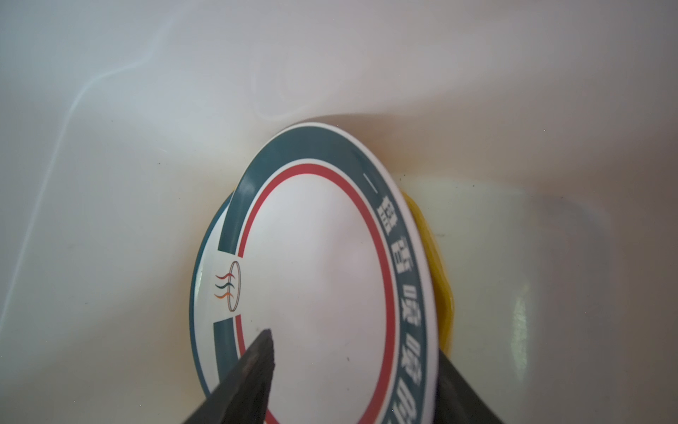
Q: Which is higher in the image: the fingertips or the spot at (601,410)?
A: the fingertips
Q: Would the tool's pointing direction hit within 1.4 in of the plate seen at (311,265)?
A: yes
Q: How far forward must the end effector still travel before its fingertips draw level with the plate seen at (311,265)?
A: 1.8 in
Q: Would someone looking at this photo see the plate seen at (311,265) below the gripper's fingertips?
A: no
